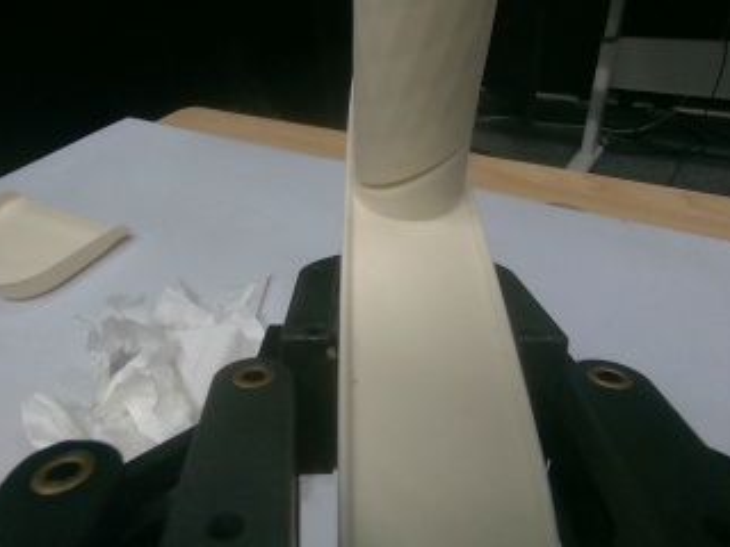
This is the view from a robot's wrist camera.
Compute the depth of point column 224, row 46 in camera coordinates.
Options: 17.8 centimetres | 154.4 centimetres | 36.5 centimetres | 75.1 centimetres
154.4 centimetres
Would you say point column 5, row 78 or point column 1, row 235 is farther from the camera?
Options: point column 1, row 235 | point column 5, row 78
point column 5, row 78
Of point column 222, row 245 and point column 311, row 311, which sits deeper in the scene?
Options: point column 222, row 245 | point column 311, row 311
point column 222, row 245
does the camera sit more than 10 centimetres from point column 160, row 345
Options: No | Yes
Yes
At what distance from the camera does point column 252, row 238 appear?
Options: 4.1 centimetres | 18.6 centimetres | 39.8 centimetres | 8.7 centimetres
39.8 centimetres
